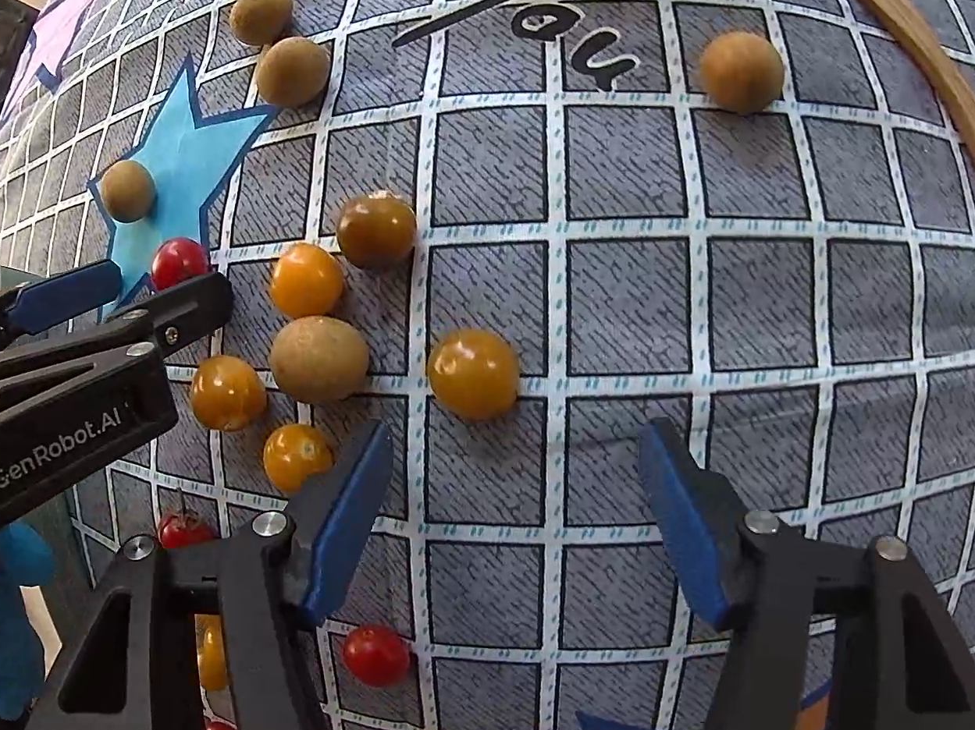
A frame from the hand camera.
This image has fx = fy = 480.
1. Reading this photo left to right like a line of text, which comes first, the longan at pixel x=319, y=360 or the yellow tomato at pixel x=473, y=373?
the longan
2. Does the longan at pixel x=319, y=360 sit sideways between the yellow tomato at pixel x=473, y=373 and the image's left edge?
yes
